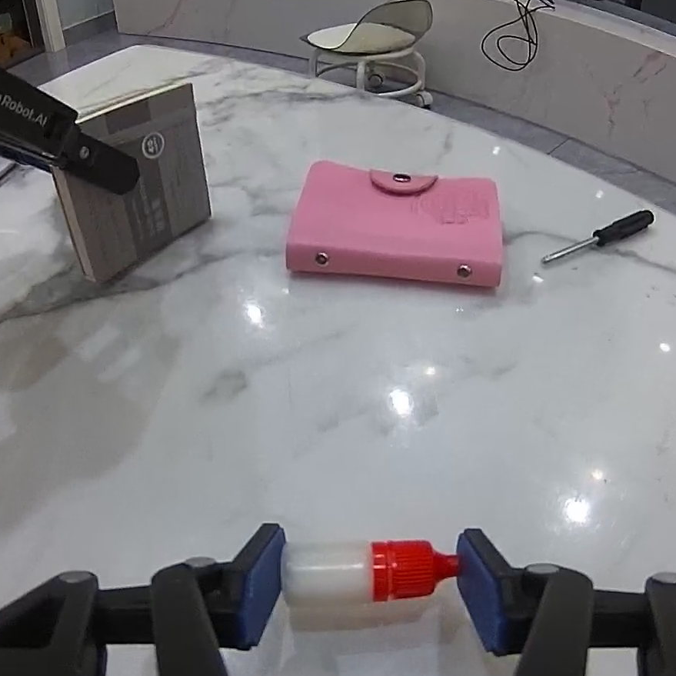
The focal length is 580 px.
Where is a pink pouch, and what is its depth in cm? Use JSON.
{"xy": [355, 221], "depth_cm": 26.5}
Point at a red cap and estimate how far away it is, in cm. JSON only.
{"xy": [407, 568], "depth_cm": 12.7}
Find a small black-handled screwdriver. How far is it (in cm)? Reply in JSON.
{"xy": [642, 218], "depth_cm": 30.0}
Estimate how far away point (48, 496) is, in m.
0.194
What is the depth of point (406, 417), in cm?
22.0
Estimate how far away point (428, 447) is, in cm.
21.1
